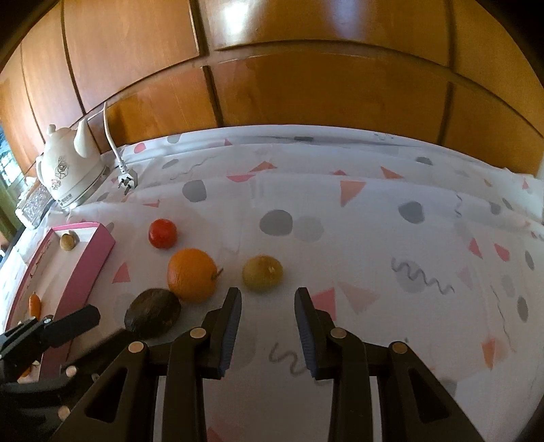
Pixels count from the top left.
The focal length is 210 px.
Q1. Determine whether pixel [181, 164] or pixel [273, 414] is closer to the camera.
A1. Pixel [273, 414]

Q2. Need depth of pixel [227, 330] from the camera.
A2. Roughly 0.083 m

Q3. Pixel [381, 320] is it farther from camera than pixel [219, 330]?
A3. Yes

